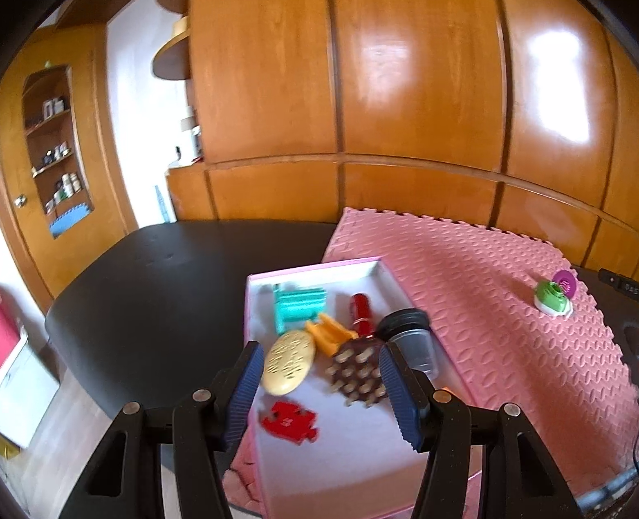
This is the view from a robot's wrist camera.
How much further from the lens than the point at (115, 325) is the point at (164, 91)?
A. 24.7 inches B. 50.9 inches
A.
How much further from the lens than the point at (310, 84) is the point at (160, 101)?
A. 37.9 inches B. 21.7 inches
B.
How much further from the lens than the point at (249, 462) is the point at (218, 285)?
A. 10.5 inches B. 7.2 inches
A.
